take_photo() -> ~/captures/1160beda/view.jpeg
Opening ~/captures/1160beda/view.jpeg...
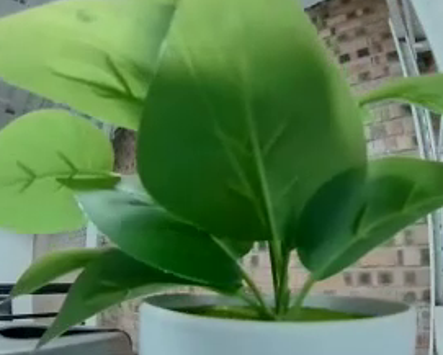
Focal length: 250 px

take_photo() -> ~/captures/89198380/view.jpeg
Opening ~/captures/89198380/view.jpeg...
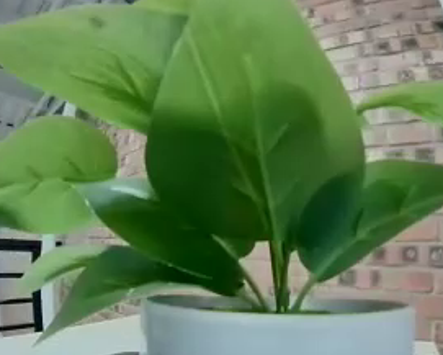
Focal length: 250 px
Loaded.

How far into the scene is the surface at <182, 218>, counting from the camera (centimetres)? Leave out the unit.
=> 7.7
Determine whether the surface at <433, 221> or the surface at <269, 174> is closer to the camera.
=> surface at <269, 174>
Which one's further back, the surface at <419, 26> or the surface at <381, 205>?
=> surface at <419, 26>
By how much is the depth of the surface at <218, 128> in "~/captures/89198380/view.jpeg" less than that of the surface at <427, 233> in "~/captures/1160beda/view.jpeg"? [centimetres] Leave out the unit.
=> 45.3
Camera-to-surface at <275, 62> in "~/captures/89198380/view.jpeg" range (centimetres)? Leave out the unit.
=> 6.2
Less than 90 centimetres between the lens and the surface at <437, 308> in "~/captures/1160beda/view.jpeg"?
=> Yes
